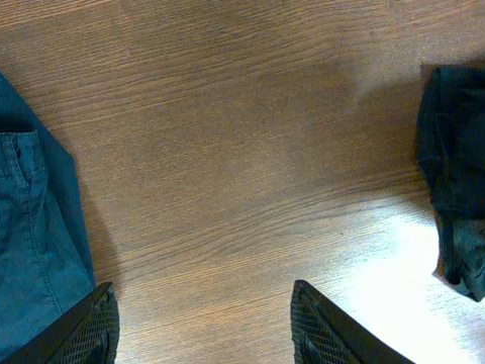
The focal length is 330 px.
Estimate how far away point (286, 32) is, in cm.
32.0
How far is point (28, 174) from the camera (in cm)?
29.1
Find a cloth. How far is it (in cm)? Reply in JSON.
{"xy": [474, 110], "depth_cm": 31.6}
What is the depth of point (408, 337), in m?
0.381
